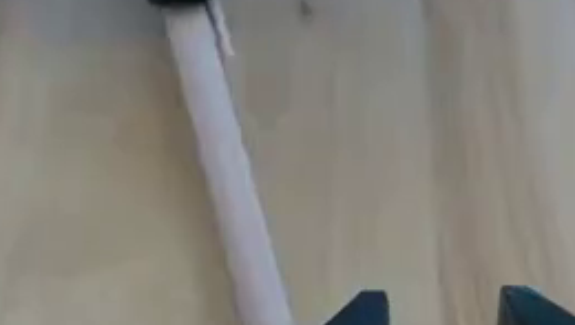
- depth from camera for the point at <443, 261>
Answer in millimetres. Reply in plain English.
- The camera is separated from the point at <443, 261> by 151 millimeters.
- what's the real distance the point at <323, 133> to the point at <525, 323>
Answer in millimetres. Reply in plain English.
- The real-world distance between the point at <323, 133> and the point at <525, 323> is approximately 82 millimeters.
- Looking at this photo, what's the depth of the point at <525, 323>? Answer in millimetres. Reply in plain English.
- Along the camera's viewing axis, the point at <525, 323> is 86 millimeters out.
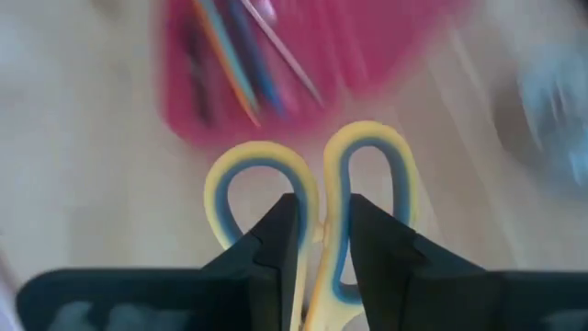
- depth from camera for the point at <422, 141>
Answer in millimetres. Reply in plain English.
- The camera is separated from the point at <422, 141> by 256 millimeters.
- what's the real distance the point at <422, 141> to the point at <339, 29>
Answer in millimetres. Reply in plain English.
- The real-world distance between the point at <422, 141> and the point at <339, 29> is approximately 138 millimeters.
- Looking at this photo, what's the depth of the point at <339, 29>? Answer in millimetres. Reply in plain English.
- Along the camera's viewing axis, the point at <339, 29> is 298 millimeters out.
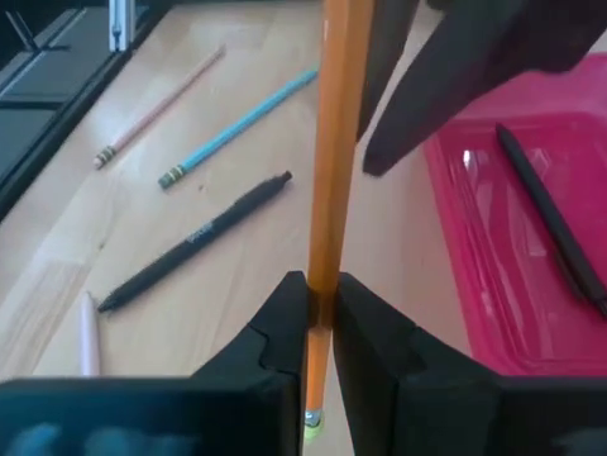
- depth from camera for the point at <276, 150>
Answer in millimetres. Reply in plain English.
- The camera is separated from the point at <276, 150> by 300 millimeters.
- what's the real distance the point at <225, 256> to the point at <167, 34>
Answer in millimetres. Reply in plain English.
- The real-world distance between the point at <225, 256> and the point at <167, 34> is approximately 310 millimeters.
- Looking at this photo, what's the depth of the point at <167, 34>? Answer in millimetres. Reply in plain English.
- Along the camera's viewing axis, the point at <167, 34> is 433 millimeters out.
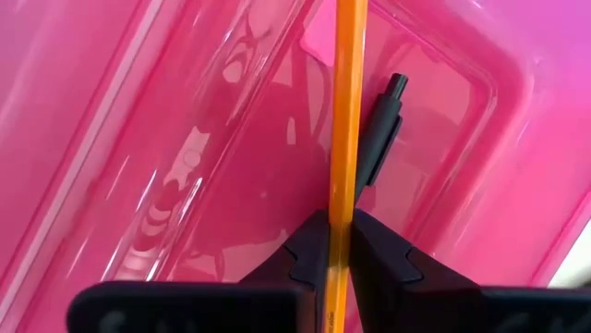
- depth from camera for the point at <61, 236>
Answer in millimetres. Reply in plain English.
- The camera is separated from the point at <61, 236> by 102 millimeters.
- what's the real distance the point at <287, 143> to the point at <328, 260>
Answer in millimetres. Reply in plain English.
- The real-world distance between the point at <287, 143> and the point at <328, 260> is approximately 46 millimeters.
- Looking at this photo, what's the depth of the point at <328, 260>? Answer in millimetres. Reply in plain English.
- Along the camera's viewing axis, the point at <328, 260> is 93 millimeters out.
